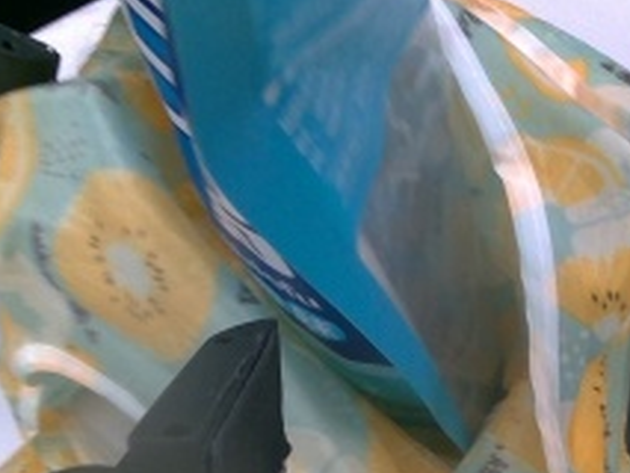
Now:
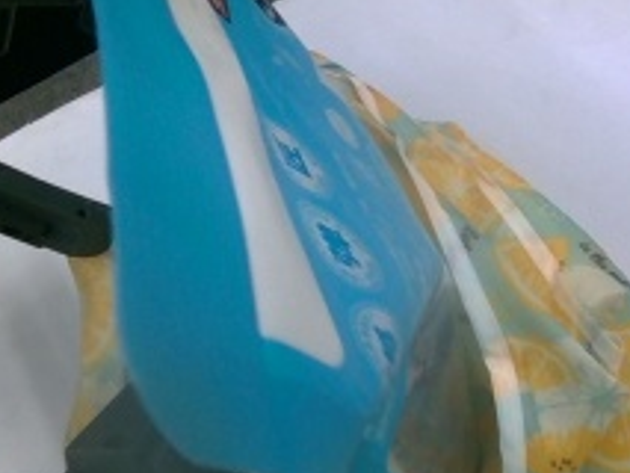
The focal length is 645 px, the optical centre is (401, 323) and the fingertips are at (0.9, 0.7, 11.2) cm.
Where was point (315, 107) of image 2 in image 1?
out of view
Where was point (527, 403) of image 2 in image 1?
[556, 219]
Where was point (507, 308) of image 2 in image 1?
[521, 103]
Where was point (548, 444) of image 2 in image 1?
[586, 272]
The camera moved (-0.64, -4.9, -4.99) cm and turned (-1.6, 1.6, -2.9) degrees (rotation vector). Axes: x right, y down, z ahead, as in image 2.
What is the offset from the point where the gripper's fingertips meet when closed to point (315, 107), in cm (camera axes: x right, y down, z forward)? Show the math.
Same point in image 1: out of view, so can't triangulate
Estimated depth ≈ 15.0 cm
Right of the camera = (x − centre x) × depth / focal length = (315 − 401) × 15.0 / 645 = -2.0 cm
Down from the camera = (y − centre y) × depth / focal length = (107 − 323) × 15.0 / 645 = -5.0 cm
From the fingertips = (right, down, depth) − fingertips = (-2.0, -5.0, 15.0) − (0.9, 0.7, 11.2) = (-2.9, -5.7, 3.8) cm
Would the fingertips close on that exact spot? no
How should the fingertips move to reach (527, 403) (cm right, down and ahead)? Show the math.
Same point in image 1: (556, 219)
Lens distortion: small
With the camera's turn undone = (556, 219) rotated by (1.6, -1.6, 2.9) degrees = (543, 209)
Shift in y = 209 − 403 = -194 px
Pixels from centre = 209 − 323 = -114 px
Depth = (focal length × move down − pixels from centre × move ahead) / shift = (645 × (-4.9) − (-114) × (-4.99)) / (-194) = (-3160.5 − 568.86) / (-194) = -3729.36 / (-194) = 19.2 cm
Right of the camera = (x − centre x) × depth / focal length = (527 − 401) × 19.2 / 645 = 3.8 cm
Down from the camera = (y − centre y) × depth / focal length = (403 − 323) × 19.2 / 645 = 2.4 cm
From the fingertips = (right, down, depth) − fingertips = (3.8, 2.4, 19.2) − (0.9, 0.7, 11.2) = (2.9, 1.7, 8.0) cm
Would the fingertips close on that exact spot? no
